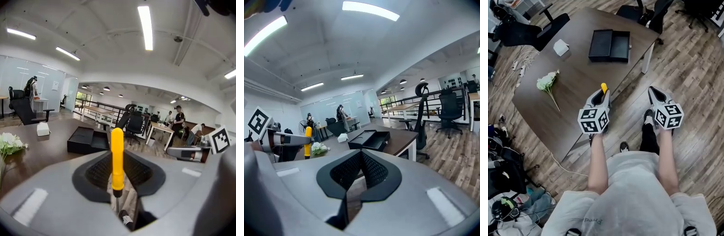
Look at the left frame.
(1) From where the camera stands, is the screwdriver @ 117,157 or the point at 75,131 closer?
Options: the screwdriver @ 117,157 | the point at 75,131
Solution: the screwdriver @ 117,157
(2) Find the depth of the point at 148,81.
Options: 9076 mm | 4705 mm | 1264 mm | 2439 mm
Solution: 2439 mm
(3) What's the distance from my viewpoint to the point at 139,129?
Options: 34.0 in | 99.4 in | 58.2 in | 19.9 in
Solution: 99.4 in
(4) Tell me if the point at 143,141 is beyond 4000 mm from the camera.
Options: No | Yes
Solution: No
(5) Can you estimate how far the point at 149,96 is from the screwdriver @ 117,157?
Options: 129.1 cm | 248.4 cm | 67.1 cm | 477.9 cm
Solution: 477.9 cm
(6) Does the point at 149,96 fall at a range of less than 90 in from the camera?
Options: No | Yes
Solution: No
